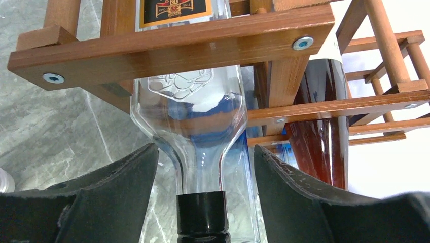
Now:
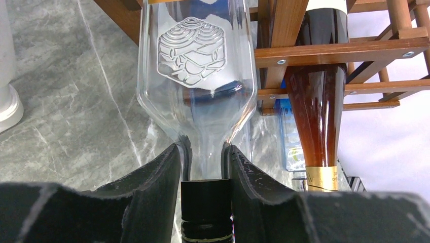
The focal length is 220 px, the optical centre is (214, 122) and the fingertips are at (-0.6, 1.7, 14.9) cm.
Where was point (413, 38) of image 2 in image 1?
[413, 91]
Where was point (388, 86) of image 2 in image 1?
[393, 127]
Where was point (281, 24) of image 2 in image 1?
[278, 91]
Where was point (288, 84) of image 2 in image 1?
[288, 129]
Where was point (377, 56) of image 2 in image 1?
[378, 109]
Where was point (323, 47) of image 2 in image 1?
[322, 105]
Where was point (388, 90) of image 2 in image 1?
[392, 130]
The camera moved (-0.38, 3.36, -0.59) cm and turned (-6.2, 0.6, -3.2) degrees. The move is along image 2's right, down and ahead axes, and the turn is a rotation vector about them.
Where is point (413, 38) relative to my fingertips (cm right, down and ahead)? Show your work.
Match in image 1: (413, 91)
Lens distortion: small
With the camera's turn undone = (413, 91) rotated by (6.2, -0.6, 3.2) degrees = (415, 78)
Disparity in y = 78 - 38 = 40 px
Pixels from centre = 78 - 122 = -44 px
Depth = (focal length × move down - pixels from centre × move ahead) / disparity = (220 × 3.36 - (-44) × (-0.59)) / 40 = (739.2 - 25.96) / 40 = 713.24 / 40 = 17.8 cm
Right of the camera ≈ 16.3 cm
Down from the camera ≈ -6.9 cm
Offset = (right, down, depth) - fingertips = (16.3, -6.9, 17.8) - (-0.6, 1.7, 14.9) = (16.9, -8.6, 2.9) cm
Between the fingers? no
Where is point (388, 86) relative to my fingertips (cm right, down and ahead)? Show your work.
Match in image 1: (393, 127)
Lens distortion: small
With the camera's turn undone = (393, 127) rotated by (6.2, -0.6, 3.2) degrees = (389, 113)
Disparity in y = 113 - 86 = 27 px
Pixels from centre = 113 - 122 = -9 px
Depth = (focal length × move down - pixels from centre × move ahead) / disparity = (220 × 3.36 - (-9) × (-0.59)) / 27 = (739.2 - 5.31) / 27 = 733.89 / 27 = 27.2 cm
Right of the camera ≈ 21.9 cm
Down from the camera ≈ -4.5 cm
Offset = (right, down, depth) - fingertips = (21.9, -4.5, 27.2) - (-0.6, 1.7, 14.9) = (22.5, -6.2, 12.3) cm
Between the fingers? no
